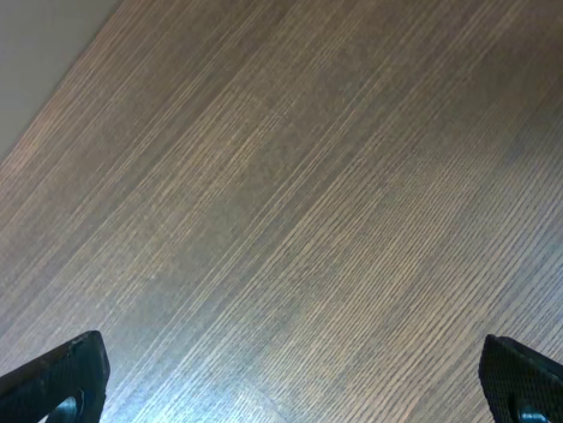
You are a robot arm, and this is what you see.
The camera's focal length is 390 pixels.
The distance from the camera to the spot at pixel (202, 99) is 32.2 cm.
Taking depth into account, the spot at pixel (162, 258) and the spot at pixel (15, 106) are 17.9 cm apart.
From the lens, the spot at pixel (215, 60) is about 32.4 cm away.
The depth at the spot at pixel (209, 49) is 32.7 cm.
Seen from the camera, the spot at pixel (15, 106) lies at a depth of 33.1 cm.
